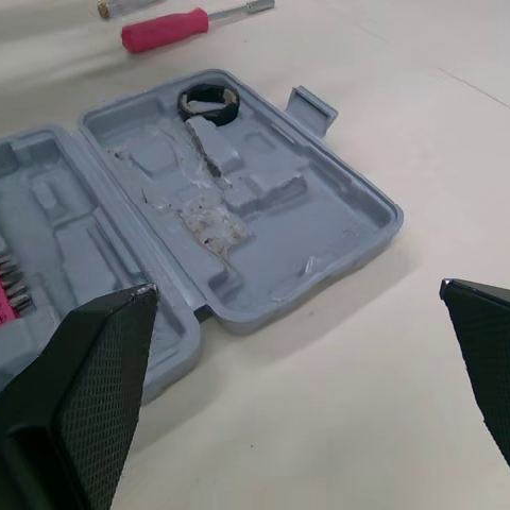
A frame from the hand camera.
Input: Would you mind estimating how wide the black tape roll is in centimeters?
Output: 4.5cm
Input: depth from camera for the black tape roll
I need it in centimeters.
Output: 31.3cm
Input: How long would a straight line from the black tape roll seen at (x=205, y=92) to the pink-handled screwdriver seen at (x=157, y=32) be in centimeters?
Output: 12.0cm
